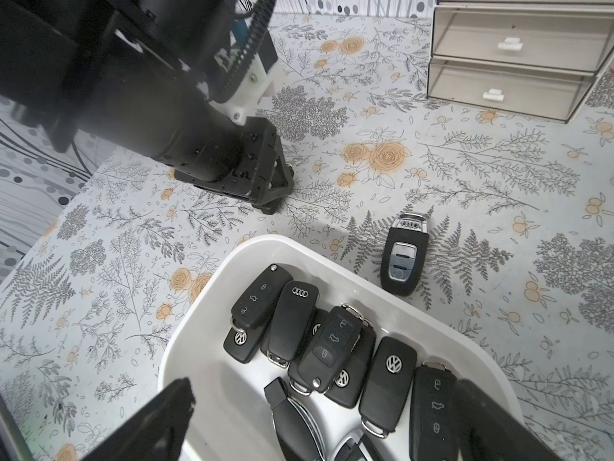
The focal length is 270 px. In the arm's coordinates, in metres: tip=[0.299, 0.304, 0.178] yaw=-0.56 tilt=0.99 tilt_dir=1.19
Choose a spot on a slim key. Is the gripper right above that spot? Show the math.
Slim key: pixel (344, 392)
Where the gripper would land: (369, 397)
Gap right in the picture ~ -0.021 m
Gap up in the picture ~ 0.003 m
Picture right, in the arm's axes = (cos(yaw), sin(yaw)) = (cos(-0.56), sin(-0.56)) = (0.847, -0.531)
Picture up, in the arm's axes = (-sin(yaw), cos(yaw)) = (0.531, 0.847)
Move = gap right * picture right + gap up * picture up = -0.021 * (0.847, -0.531) + 0.003 * (0.531, 0.847) = (-0.016, 0.014) m
Target = tip + move = (0.299, 0.304) + (-0.016, 0.014) = (0.283, 0.318) m
Distance to move = sqrt((-0.016)**2 + 0.014**2) = 0.021 m
Lined up (within 0.02 m)? 0.021 >= 0.02, so no
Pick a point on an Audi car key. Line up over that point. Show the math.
Audi car key: pixel (403, 259)
Where the gripper would land: (369, 397)
Gap right in the picture ~ 0.040 m
Gap up in the picture ~ 0.107 m
Picture right, in the arm's axes = (cos(yaw), sin(yaw)) = (cos(-0.56), sin(-0.56)) = (0.847, -0.531)
Picture up, in the arm's axes = (-sin(yaw), cos(yaw)) = (0.531, 0.847)
Move = gap right * picture right + gap up * picture up = 0.040 * (0.847, -0.531) + 0.107 * (0.531, 0.847) = (0.091, 0.069) m
Target = tip + move = (0.299, 0.304) + (0.091, 0.069) = (0.390, 0.373) m
Distance to move = sqrt(0.091**2 + 0.069**2) = 0.114 m
Lined up already (within 0.02 m)? 0.114 >= 0.02, so no
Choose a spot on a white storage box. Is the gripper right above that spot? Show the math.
White storage box: pixel (232, 447)
Where the gripper would land: (369, 397)
Gap right in the picture ~ -0.108 m
Gap up in the picture ~ -0.033 m
Picture right, in the arm's axes = (cos(yaw), sin(yaw)) = (cos(-0.56), sin(-0.56)) = (0.847, -0.531)
Picture up, in the arm's axes = (-sin(yaw), cos(yaw)) = (0.531, 0.847)
Move = gap right * picture right + gap up * picture up = -0.108 * (0.847, -0.531) + (-0.033) * (0.531, 0.847) = (-0.109, 0.029) m
Target = tip + move = (0.299, 0.304) + (-0.109, 0.029) = (0.190, 0.333) m
Distance to move = sqrt((-0.109)**2 + 0.029**2) = 0.113 m
Lined up (within 0.02 m)? 0.113 >= 0.02, so no
